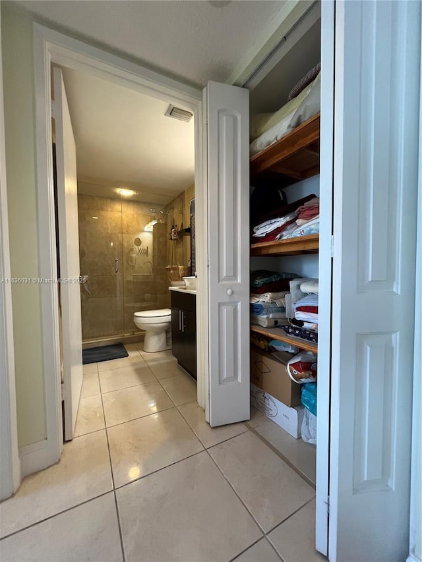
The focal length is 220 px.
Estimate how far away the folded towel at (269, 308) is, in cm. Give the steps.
Opposite edges: (250, 309), (285, 309)
Real size ≈ 24.0 cm
Apparent size = 285 − 250 = 35 px
Distance from the camera = focal length × real size / apparent size = 220 × 24.0 / 35 = 150.9 cm
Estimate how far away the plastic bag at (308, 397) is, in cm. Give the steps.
Opposite edges: (315, 382), (315, 416)
Real size ≈ 19.3 cm
Apparent size = 416 − 382 = 34 px
Distance from the camera = focal length × real size / apparent size = 220 × 19.3 / 34 = 124.9 cm
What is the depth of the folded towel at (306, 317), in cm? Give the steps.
Opposite edges: (294, 315), (318, 318)
Real size ≈ 13.1 cm
Apparent size = √((318 − 294)² + (318 − 315)²) = 24 px
Distance from the camera = focal length × real size / apparent size = 220 × 13.1 / 24 = 120.1 cm
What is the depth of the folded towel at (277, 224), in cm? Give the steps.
Opposite edges: (252, 235), (296, 212)
Real size ≈ 31.6 cm
Apparent size = √((296 − 252)² + (235 − 212)²) = 50 px
Distance from the camera = focal length × real size / apparent size = 220 × 31.6 / 50 = 139.0 cm
